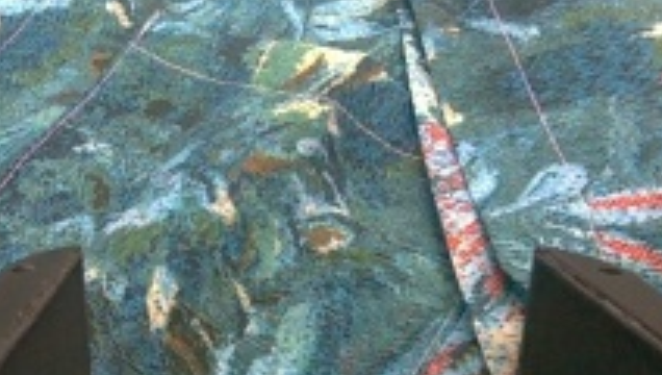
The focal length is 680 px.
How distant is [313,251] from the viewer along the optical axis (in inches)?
5.32

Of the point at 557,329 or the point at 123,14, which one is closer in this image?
the point at 557,329

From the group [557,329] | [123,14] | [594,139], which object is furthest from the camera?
[123,14]

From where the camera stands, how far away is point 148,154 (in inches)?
5.75

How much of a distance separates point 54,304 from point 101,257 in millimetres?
50

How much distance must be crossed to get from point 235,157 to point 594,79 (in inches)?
2.98

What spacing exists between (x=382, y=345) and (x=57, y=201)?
2.88 inches

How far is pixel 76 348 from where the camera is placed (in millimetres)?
85

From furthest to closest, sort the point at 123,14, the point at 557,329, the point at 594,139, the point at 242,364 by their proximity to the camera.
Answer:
1. the point at 123,14
2. the point at 594,139
3. the point at 242,364
4. the point at 557,329

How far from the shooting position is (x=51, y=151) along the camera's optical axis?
0.480 feet

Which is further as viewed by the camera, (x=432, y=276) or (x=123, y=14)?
(x=123, y=14)

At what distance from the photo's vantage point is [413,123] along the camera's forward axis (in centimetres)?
15.3

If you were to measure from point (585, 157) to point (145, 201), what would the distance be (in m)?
0.087

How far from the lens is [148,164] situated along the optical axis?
144mm

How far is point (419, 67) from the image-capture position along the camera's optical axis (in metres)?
0.162

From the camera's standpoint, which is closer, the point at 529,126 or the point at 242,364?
the point at 242,364

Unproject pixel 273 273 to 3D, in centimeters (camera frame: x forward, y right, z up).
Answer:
(13.2, -1.2, -1.7)

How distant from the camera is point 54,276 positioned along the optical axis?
0.268 feet

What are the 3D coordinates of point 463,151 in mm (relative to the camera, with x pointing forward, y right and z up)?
(146, 27, 7)

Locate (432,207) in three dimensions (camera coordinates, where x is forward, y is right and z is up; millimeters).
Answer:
(142, 20, -4)

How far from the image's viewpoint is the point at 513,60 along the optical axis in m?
0.157

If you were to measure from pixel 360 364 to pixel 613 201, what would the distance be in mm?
56

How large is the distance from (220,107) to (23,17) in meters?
0.065
